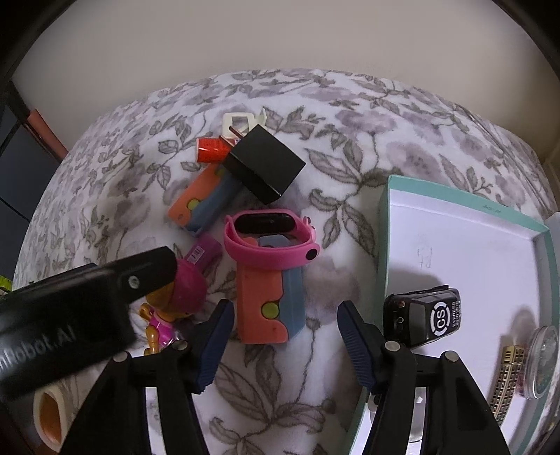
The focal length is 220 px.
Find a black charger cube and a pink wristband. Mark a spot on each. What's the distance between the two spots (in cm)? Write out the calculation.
Black charger cube: pixel (262, 164), depth ≈ 14.5 cm
Pink wristband: pixel (269, 238), depth ≈ 14.0 cm
Difference in the image plane ≈ 5.3 cm
Depth difference = 14.5 - 14.0 = 0.5 cm
Total distance = √(difference in the image plane² + depth difference²) = √(5.3² + 0.5²) = 5.3 cm
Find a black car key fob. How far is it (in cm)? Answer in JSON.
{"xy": [423, 315], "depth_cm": 8.2}
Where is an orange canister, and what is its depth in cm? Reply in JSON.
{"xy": [210, 150], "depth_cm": 15.3}
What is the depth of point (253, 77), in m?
0.280
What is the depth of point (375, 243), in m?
0.149
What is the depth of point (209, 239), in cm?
15.8
